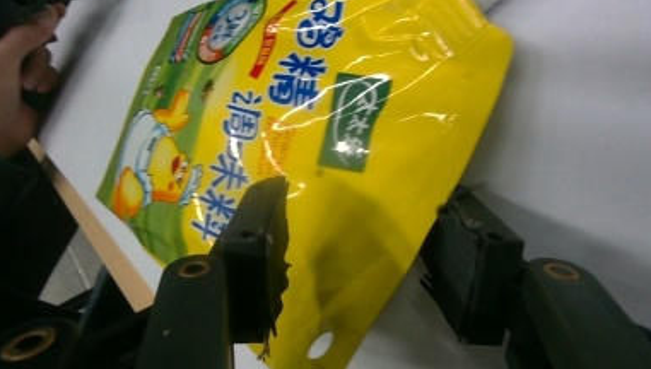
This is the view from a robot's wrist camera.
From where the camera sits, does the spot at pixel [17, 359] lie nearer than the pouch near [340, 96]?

yes

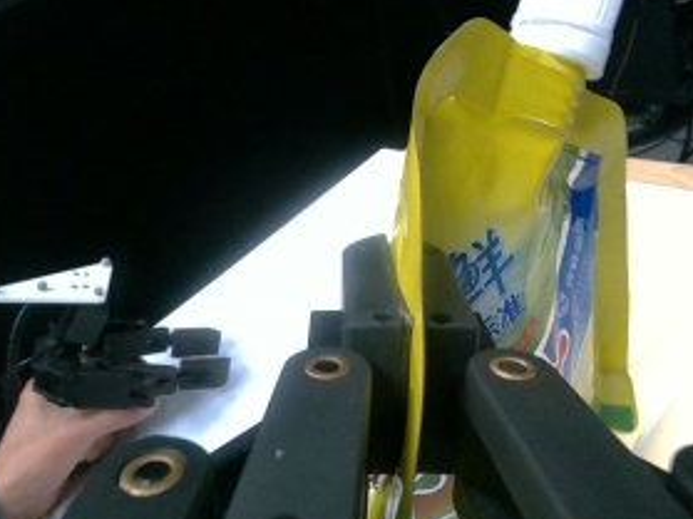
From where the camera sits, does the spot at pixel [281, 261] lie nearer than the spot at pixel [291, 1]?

yes

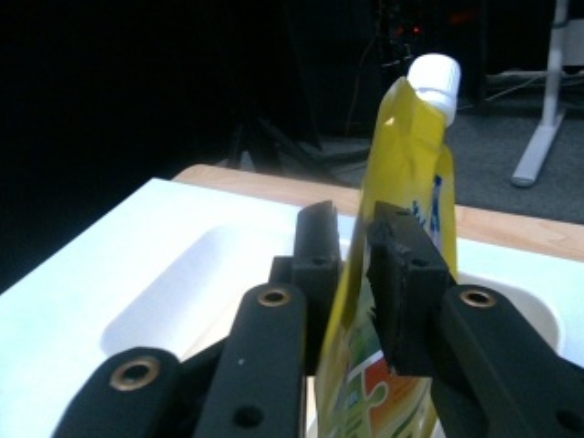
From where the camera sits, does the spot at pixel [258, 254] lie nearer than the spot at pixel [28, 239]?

yes

